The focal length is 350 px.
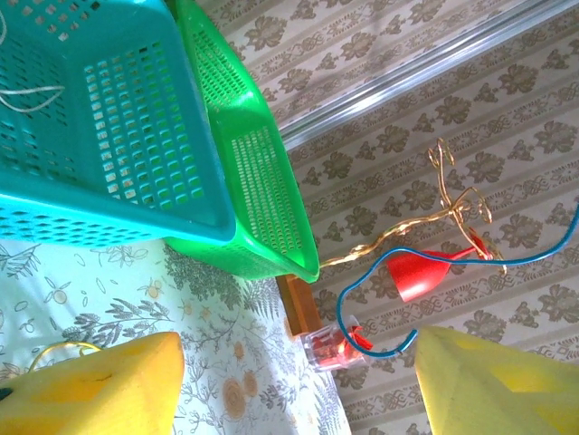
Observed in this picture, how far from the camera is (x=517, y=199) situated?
0.673 m

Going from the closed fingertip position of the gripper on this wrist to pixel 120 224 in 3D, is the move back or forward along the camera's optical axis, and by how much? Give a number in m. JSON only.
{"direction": "forward", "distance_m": 0.071}

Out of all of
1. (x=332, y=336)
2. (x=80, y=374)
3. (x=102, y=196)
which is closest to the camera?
(x=80, y=374)

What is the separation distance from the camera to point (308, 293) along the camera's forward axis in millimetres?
676

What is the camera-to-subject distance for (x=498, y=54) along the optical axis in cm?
73.1

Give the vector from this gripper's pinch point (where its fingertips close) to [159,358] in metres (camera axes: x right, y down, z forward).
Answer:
(-0.032, -0.002, -0.013)

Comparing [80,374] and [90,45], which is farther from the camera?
[90,45]

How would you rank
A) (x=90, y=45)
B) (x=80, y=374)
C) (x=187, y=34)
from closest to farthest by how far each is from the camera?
1. (x=80, y=374)
2. (x=90, y=45)
3. (x=187, y=34)

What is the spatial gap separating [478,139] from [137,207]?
72.6cm

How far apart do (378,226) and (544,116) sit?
38.3 cm

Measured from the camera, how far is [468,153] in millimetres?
718

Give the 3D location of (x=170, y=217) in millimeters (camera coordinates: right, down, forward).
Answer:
(-68, 0, 197)

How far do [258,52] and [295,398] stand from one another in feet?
1.802

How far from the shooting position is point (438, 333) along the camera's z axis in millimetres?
84

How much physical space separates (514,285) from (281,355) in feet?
1.499

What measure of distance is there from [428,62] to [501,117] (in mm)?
190

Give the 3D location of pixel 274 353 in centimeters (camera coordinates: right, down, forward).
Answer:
(-2.5, 18.6, 48.3)

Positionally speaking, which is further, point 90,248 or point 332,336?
point 332,336

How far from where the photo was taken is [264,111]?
0.633 metres

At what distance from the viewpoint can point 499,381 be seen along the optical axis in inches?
2.64

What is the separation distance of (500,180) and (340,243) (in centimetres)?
34.2

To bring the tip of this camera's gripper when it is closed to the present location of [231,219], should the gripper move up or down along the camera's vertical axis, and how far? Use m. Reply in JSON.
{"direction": "up", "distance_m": 0.033}

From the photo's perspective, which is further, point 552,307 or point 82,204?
point 552,307

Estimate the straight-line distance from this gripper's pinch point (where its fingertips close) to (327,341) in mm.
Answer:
523

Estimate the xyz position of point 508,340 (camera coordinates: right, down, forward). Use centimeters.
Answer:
(39.4, 22.2, 63.5)

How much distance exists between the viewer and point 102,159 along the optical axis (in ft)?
0.988

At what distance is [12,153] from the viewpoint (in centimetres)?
23.9
